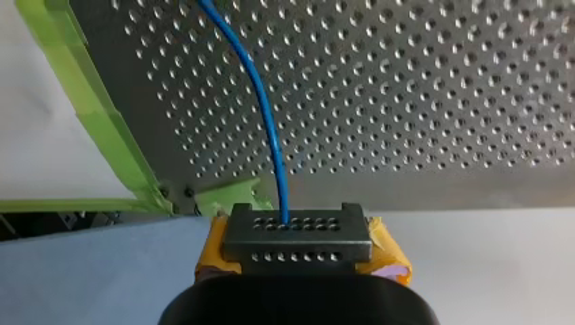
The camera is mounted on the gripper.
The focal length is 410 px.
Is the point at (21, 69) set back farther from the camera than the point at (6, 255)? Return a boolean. False
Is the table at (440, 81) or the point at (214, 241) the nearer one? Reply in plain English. The point at (214, 241) is closest.
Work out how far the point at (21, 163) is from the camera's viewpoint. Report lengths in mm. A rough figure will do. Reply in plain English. It's 453 mm away.
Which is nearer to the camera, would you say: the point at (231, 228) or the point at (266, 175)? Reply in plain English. Pretty sure it's the point at (231, 228).
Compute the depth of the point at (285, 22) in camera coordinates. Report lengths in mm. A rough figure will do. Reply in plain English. Close to 294 mm.
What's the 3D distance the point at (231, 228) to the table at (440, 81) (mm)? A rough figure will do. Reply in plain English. Straight line: 258 mm.
